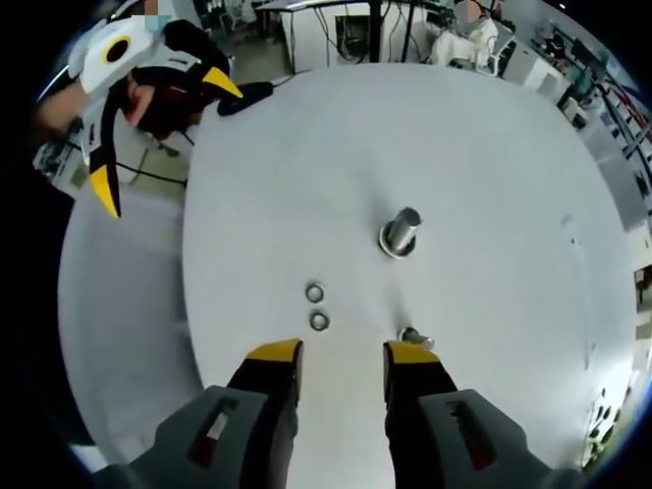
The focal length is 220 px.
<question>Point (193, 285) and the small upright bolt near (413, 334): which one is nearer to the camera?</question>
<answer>The small upright bolt near (413, 334) is in front.</answer>
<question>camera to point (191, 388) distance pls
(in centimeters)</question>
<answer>Estimated at 18.5 cm.</answer>
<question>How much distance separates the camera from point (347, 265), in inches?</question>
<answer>Roughly 8.3 in from the viewpoint.</answer>
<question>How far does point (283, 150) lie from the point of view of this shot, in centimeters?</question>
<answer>Point (283, 150) sits about 26.1 cm away.</answer>
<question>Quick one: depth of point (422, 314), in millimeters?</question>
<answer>It's 193 mm away.</answer>
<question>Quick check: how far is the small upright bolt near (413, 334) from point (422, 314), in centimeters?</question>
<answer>2.9 cm</answer>
